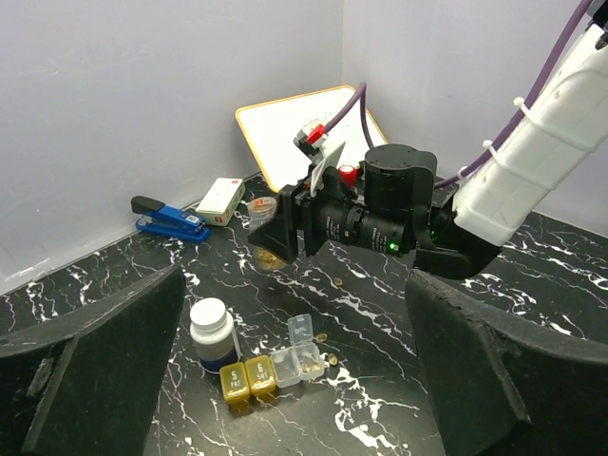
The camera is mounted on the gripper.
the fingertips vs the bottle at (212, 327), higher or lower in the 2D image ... Higher
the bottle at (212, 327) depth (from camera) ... 0.40 m
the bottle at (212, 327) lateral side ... Left
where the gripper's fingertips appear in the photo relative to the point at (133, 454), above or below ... Above
